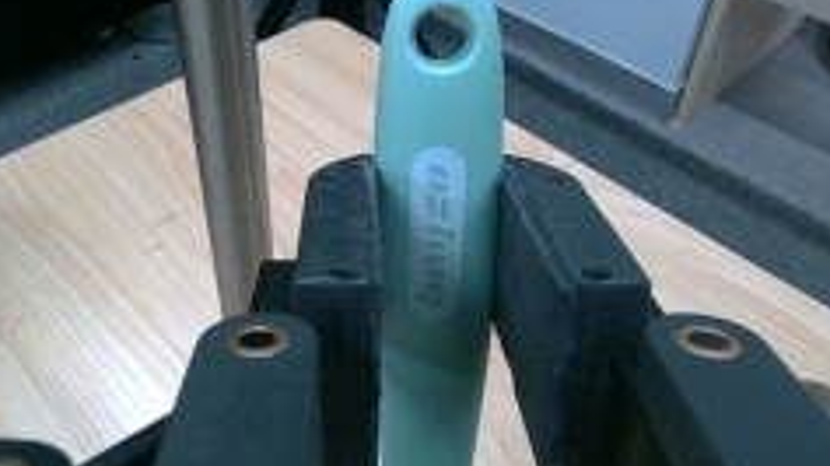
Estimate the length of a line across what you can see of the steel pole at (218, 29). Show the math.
Real size ≈ 1.6 cm
Edge pixels: (182, 34), (251, 26)
Size in the image = √((251 − 182)² + (34 − 26)²) = 69 px
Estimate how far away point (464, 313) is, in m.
0.109
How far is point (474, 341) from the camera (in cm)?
11.4
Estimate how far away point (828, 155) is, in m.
1.547
